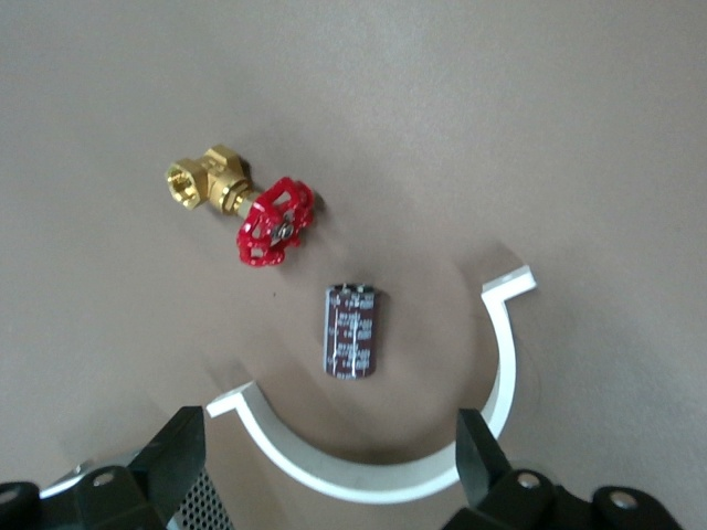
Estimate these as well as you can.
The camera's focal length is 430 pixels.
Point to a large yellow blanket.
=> not in the image
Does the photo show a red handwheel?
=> yep
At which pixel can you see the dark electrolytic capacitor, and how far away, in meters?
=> (355, 329), 0.22 metres
